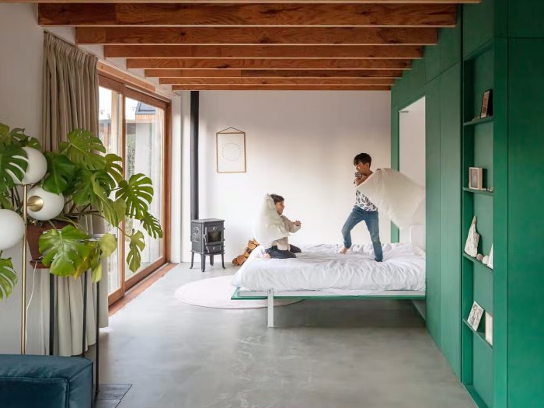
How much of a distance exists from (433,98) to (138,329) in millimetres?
3321

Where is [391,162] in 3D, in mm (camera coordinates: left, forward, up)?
(-1667, 7700, 587)

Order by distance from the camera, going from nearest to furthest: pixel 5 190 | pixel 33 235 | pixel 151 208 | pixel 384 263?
pixel 5 190 → pixel 33 235 → pixel 384 263 → pixel 151 208

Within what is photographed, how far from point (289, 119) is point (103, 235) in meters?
5.46

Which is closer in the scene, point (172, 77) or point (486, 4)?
point (486, 4)

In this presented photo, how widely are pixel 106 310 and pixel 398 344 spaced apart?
2.61 meters

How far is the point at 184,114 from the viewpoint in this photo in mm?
8405

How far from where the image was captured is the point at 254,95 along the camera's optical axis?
328 inches

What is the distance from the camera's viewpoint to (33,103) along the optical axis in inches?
160

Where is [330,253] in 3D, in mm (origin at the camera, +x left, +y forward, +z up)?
(-655, 6197, -551)

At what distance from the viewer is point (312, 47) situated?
5.00 m

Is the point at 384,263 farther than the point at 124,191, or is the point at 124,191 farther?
the point at 384,263

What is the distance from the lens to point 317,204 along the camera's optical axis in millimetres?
8256

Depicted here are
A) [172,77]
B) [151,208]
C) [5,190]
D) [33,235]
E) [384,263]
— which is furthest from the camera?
[151,208]

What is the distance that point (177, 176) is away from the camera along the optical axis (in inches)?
333

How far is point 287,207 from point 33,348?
470cm

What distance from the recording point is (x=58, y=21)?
4056mm

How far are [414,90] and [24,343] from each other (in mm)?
4120

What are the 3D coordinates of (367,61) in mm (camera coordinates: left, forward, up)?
(-990, 5677, 1474)

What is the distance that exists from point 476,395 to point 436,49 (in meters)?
2.65

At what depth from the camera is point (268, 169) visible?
834 cm

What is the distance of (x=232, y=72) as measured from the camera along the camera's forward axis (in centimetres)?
626
